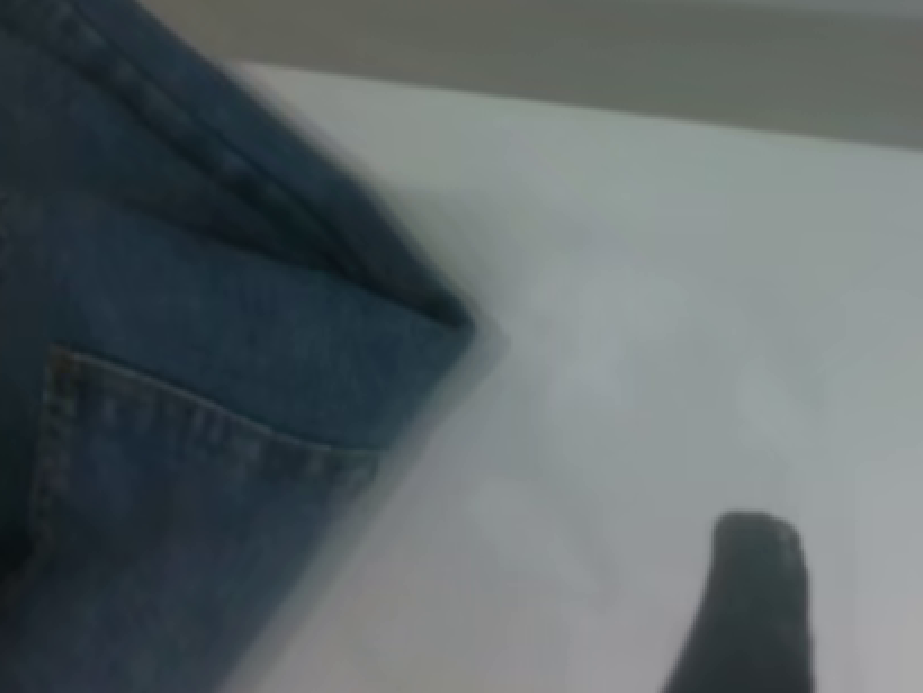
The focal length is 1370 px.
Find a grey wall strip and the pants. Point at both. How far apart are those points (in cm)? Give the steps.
Grey wall strip: at (836, 73), depth ≈ 44.1 cm
Pants: at (140, 478), depth ≈ 43.9 cm
Offset across the image ≈ 25.7 cm
Depth offset = 44.1 - 43.9 = 0.2 cm
Total distance = √(offset across the image² + depth offset²) = √(25.7² + 0.2²) = 25.7 cm
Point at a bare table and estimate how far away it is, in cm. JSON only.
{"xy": [881, 322], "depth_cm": 40.4}
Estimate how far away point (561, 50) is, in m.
0.468
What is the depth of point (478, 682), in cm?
41.8
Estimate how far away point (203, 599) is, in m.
0.430
